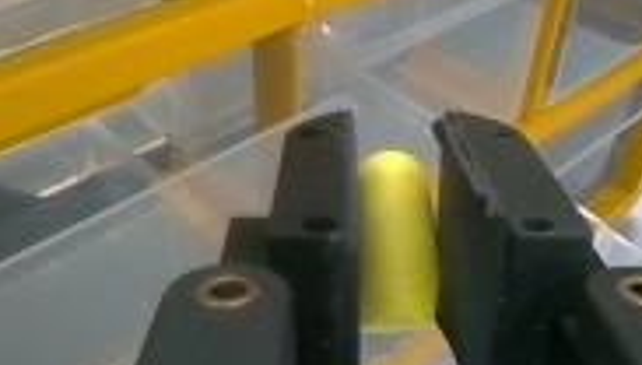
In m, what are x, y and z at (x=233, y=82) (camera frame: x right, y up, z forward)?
(-0.022, 0.025, 0.198)

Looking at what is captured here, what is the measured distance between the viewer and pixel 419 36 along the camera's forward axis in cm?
20.8

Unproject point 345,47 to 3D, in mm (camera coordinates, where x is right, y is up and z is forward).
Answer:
(6, 33, 190)

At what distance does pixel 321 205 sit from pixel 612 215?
358mm

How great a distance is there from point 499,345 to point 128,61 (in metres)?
0.098

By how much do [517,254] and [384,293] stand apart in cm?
2.5

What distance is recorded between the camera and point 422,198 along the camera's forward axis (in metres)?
0.108

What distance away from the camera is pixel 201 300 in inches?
3.01

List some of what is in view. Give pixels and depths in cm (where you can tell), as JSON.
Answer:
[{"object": "drawer", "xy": [36, 300]}, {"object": "small yellow foam plug", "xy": [398, 247], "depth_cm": 10.2}]

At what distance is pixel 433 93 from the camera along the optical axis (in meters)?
0.252

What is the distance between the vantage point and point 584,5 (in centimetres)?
28.8

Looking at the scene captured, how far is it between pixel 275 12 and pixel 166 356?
0.384ft

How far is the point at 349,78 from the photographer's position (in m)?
0.184

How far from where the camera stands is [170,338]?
2.77 inches

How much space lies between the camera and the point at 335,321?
0.084 metres
